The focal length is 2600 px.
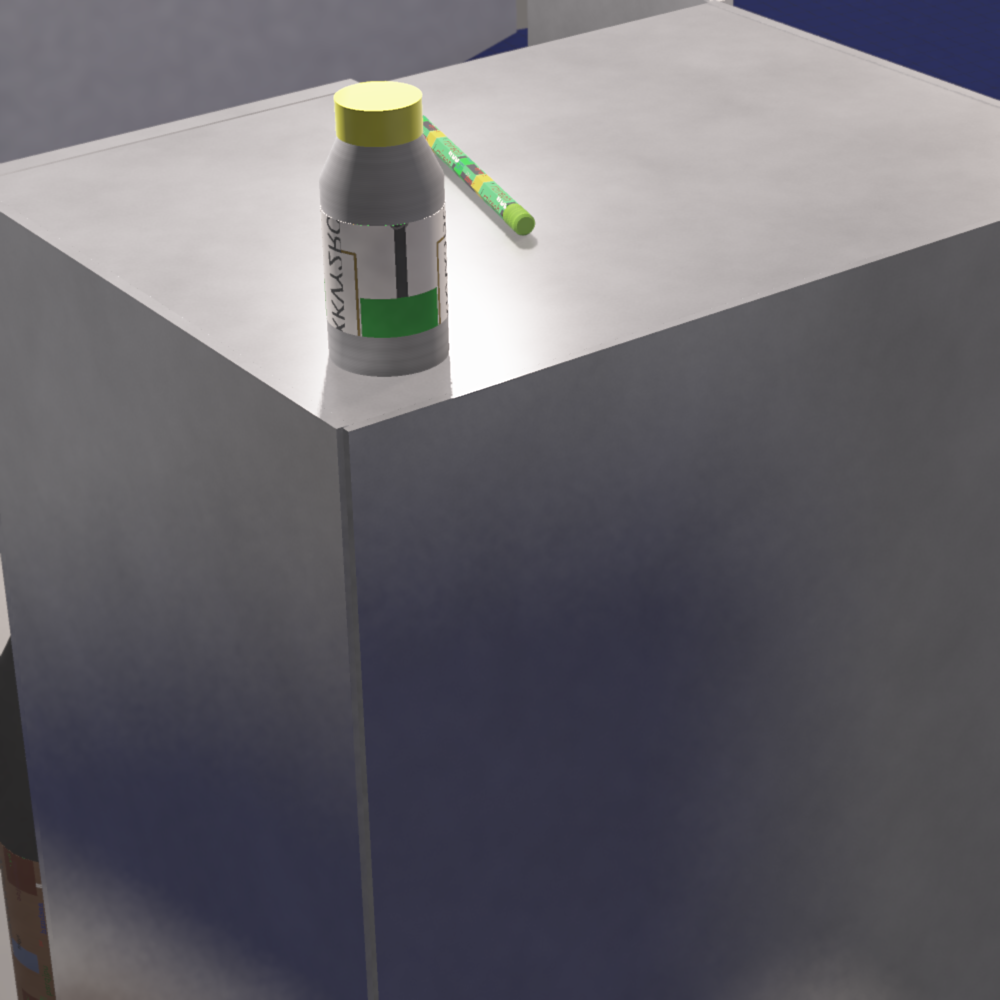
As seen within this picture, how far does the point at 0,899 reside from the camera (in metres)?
1.63

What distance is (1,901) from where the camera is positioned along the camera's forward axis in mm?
1624

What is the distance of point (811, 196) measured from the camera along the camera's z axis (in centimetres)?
106.0

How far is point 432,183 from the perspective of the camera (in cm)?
89.2

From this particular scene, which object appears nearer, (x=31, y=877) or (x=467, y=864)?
(x=467, y=864)

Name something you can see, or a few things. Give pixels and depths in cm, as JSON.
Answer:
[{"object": "pencil", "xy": [478, 180], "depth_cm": 106.1}]

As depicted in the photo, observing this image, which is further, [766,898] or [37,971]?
[37,971]

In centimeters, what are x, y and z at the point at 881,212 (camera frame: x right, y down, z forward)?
(15.3, -11.5, 104.3)

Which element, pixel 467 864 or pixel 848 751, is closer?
pixel 467 864

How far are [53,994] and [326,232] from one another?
670 millimetres

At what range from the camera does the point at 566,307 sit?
96.5 centimetres

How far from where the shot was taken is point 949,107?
1.15m

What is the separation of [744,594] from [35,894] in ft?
1.78

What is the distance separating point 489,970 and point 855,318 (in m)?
0.29

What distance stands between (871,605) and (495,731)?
0.19 metres

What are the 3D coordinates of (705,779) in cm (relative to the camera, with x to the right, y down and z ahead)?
(8.3, 11.3, 105.3)

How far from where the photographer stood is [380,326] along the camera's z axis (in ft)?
2.97

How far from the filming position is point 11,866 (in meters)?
1.41
